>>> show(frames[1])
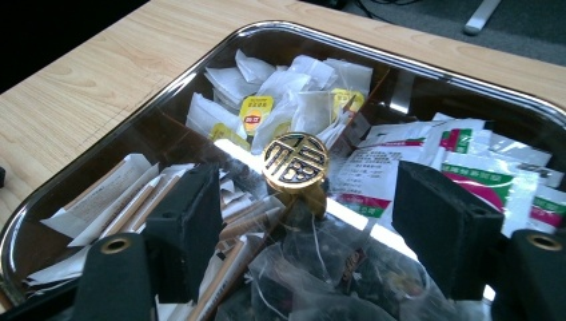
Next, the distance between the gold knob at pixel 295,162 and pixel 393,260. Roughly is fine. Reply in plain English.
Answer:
Somewhere around 64 mm.
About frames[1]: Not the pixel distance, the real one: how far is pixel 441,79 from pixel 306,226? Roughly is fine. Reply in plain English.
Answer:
It comes to 140 mm.
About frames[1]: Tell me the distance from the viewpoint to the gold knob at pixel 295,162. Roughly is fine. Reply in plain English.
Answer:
Looks like 137 mm.
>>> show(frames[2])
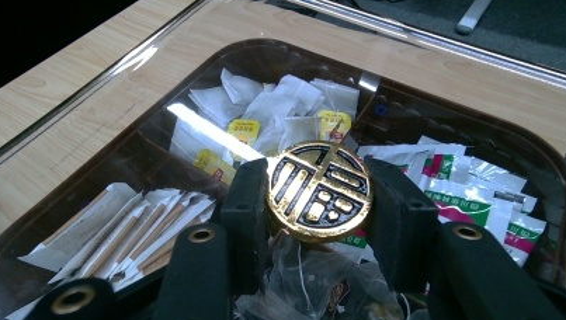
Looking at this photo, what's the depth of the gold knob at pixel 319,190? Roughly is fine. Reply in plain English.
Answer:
It's roughly 89 mm from the lens.
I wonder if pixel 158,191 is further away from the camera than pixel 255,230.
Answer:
Yes.
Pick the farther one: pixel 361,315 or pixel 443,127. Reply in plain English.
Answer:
That would be pixel 443,127.
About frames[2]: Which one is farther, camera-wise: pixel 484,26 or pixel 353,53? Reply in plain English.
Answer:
That's pixel 484,26.
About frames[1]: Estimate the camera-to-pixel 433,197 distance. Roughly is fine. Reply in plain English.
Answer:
80 mm from the camera.
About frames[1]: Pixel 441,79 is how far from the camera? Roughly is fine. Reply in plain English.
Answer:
I'd say 198 mm.
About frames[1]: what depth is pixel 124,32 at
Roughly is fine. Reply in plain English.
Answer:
It's about 379 mm away.
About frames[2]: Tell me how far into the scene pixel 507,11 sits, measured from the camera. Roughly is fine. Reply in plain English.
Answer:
It's 1419 mm away.
